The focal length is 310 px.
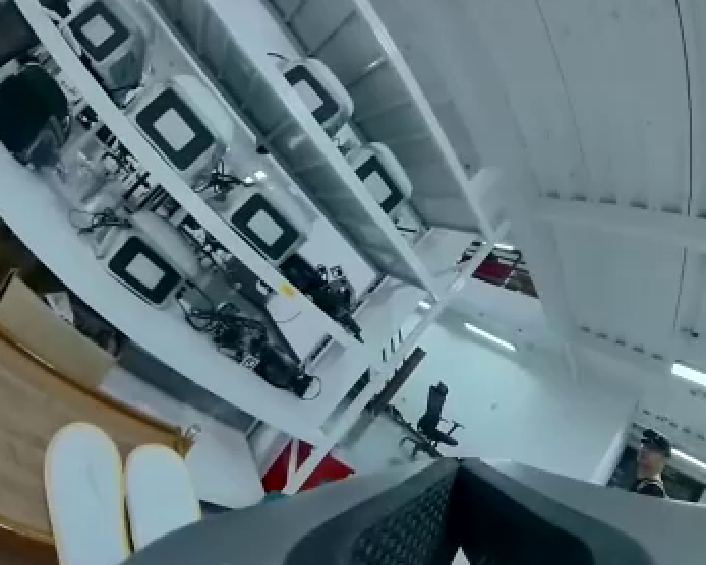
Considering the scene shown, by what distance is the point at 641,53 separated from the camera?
0.926 m

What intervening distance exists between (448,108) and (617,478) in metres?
6.600

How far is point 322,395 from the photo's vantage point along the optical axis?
1.699 meters

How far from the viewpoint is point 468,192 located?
52.77 inches

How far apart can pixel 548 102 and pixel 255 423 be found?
8.933ft

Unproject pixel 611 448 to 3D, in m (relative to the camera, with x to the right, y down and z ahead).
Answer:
(3.416, 2.315, 2.877)

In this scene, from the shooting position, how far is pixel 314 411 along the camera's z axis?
5.006 feet

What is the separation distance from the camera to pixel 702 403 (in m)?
1.992

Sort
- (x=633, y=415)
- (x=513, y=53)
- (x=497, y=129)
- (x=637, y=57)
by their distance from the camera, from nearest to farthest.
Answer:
(x=637, y=57)
(x=513, y=53)
(x=497, y=129)
(x=633, y=415)

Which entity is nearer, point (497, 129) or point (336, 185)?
point (336, 185)

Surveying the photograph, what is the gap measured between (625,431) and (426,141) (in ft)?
16.340

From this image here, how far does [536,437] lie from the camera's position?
11.736ft

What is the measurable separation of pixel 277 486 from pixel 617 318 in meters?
3.375

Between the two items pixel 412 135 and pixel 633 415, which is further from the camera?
pixel 633 415

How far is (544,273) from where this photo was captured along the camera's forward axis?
261.3cm

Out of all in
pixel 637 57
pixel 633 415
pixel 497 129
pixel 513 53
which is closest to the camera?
pixel 637 57

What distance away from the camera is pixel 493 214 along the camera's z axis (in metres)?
2.161

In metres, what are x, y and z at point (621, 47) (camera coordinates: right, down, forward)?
(1.245, -1.294, 0.999)

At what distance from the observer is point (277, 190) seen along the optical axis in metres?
1.189

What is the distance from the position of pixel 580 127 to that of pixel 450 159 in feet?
3.789

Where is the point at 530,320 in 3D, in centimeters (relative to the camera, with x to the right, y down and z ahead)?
(266.2, 55.6, 414.6)

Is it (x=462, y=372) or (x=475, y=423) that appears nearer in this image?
(x=475, y=423)

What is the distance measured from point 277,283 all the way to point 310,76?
0.768 m
